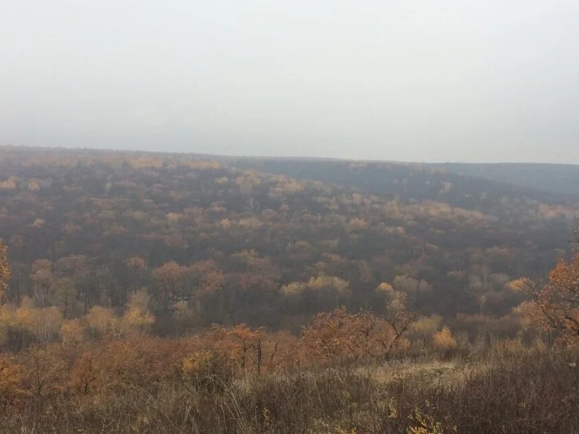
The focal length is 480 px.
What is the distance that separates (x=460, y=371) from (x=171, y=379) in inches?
219

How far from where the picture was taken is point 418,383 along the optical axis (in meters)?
6.26

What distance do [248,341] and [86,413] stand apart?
49653mm

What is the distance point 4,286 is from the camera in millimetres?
15588

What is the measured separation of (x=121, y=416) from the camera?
213 inches

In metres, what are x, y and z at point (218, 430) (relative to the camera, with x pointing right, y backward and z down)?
(-0.70, -4.63, 2.15)

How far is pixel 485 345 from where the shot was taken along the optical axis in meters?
13.4

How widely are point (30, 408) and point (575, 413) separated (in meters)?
7.25

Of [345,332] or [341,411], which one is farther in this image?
[345,332]

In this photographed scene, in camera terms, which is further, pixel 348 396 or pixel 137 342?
pixel 137 342

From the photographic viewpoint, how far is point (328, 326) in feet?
159

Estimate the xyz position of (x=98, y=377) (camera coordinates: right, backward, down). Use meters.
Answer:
(-16.98, -42.62, 14.55)

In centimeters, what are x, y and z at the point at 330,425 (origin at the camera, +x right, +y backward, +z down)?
(40, -448, 206)

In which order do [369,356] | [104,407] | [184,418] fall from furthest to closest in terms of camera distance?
[369,356]
[104,407]
[184,418]

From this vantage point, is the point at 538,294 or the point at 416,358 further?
the point at 538,294

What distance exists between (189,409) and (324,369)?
12.3 feet

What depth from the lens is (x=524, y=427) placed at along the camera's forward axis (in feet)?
11.7

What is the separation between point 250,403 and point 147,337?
77.8m

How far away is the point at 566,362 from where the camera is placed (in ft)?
20.6

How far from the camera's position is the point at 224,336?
6243cm

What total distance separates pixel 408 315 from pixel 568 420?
34923 millimetres

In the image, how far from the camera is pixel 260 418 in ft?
16.7

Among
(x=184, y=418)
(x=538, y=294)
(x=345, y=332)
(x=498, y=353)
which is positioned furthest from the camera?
(x=345, y=332)
